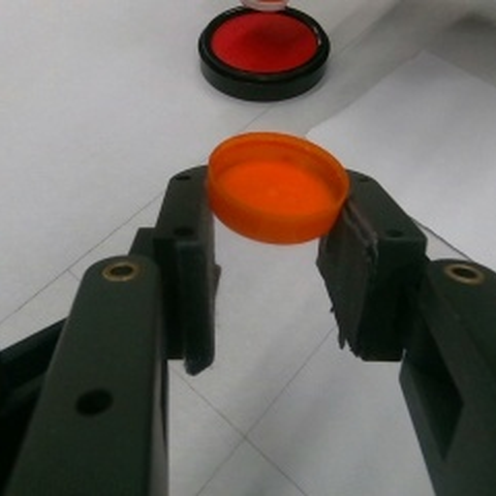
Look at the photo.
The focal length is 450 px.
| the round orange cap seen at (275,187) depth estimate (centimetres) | 10.6 |
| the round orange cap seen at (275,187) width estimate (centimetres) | 3.3 |
